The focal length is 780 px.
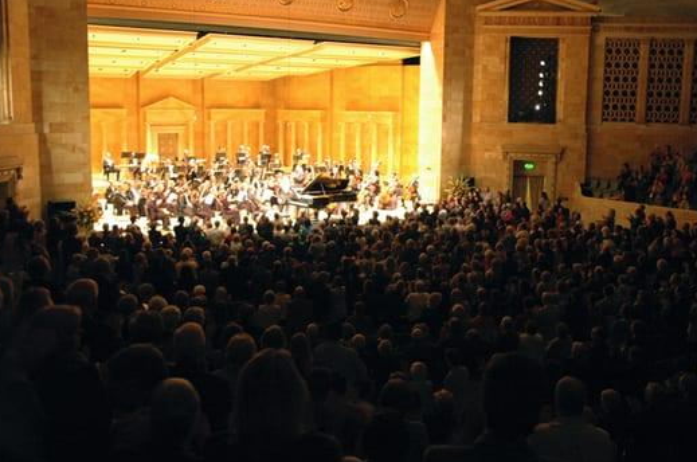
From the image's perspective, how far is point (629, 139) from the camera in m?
23.7

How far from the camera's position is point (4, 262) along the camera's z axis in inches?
329

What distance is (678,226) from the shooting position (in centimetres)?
1772

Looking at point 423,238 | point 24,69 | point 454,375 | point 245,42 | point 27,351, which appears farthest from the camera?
point 245,42

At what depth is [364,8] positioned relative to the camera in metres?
22.1

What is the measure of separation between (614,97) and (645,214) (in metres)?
8.28

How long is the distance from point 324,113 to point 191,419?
94.1ft

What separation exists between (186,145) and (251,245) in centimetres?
1885

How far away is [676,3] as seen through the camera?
951 inches

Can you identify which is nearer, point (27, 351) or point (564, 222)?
point (27, 351)

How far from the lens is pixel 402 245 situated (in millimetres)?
12261

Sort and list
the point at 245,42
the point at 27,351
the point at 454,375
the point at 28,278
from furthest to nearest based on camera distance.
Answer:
1. the point at 245,42
2. the point at 28,278
3. the point at 454,375
4. the point at 27,351

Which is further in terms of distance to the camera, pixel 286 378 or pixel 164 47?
pixel 164 47

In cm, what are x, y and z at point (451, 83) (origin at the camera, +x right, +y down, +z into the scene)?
(323, -459, 2421)

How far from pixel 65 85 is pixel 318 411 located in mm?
14606

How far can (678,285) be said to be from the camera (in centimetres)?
913

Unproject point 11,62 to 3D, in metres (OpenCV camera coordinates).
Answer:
(-6.60, -3.30, 15.23)

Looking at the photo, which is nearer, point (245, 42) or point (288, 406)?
point (288, 406)

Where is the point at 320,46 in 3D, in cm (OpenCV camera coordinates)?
(-85, -560, 2353)

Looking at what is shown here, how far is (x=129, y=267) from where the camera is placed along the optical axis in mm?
9665

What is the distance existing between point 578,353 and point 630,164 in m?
19.1

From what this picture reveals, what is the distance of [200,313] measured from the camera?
612cm

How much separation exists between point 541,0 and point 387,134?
27.4 feet
